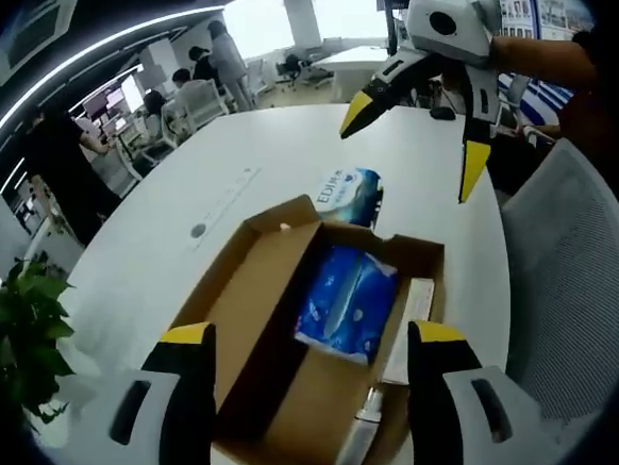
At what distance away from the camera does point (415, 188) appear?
408 mm

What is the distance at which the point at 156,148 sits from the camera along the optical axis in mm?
1945

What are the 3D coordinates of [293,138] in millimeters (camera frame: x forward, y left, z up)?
(638, 49, 282)

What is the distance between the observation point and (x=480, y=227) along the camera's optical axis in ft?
1.04

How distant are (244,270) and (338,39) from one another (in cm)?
476.0

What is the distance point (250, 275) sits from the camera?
314mm

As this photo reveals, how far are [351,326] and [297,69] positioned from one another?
4.70 m

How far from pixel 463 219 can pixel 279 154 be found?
479 mm

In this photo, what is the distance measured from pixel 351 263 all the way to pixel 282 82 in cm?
475.0

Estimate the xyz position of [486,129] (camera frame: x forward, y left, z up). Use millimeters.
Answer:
(120, -137, 78)

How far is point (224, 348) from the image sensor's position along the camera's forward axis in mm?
222

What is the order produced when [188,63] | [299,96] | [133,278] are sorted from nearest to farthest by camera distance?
[133,278]
[299,96]
[188,63]

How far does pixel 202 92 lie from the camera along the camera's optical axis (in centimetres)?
209.2

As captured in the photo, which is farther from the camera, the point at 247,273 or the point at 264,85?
the point at 264,85

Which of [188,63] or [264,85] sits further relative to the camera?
[188,63]

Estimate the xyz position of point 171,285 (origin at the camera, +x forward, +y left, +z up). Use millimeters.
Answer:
(371, 268, -105)

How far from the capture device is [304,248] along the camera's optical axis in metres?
0.26

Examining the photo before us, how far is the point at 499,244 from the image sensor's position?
286mm

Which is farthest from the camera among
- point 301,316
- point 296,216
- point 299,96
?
point 299,96

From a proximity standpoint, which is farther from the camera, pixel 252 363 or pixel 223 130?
pixel 223 130

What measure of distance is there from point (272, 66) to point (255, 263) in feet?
15.46

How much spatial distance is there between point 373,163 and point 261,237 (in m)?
0.30

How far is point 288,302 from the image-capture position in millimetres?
236
